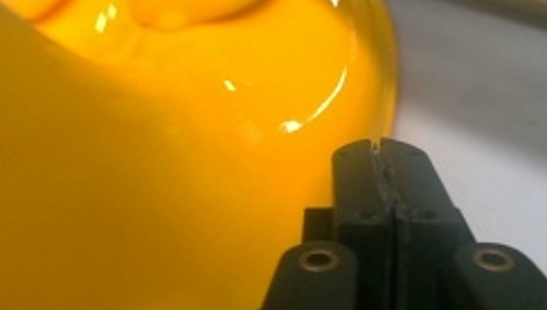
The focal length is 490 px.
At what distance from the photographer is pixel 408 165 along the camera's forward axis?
3.74 inches

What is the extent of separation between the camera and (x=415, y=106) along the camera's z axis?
15.0cm

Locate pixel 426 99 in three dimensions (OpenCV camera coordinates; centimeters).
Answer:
(4.8, -1.7, 14.9)

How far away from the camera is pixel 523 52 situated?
14.1 cm

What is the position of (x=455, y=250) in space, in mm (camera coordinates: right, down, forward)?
(28, 15, 71)

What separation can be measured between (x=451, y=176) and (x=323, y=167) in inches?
1.66

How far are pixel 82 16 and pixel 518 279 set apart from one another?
14.9cm

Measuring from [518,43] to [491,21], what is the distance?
0.040ft

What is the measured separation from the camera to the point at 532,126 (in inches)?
5.18

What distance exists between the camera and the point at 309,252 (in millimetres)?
75

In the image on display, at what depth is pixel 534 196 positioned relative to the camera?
0.124 metres

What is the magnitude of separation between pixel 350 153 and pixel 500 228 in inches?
2.12

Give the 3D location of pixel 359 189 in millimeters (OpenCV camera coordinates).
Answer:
(16, 6, 87)

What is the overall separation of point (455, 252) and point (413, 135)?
8.0 centimetres

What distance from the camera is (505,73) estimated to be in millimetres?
141

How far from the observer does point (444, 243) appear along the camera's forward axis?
76mm

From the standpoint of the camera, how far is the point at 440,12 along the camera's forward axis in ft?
0.521

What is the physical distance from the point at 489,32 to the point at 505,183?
5.1cm
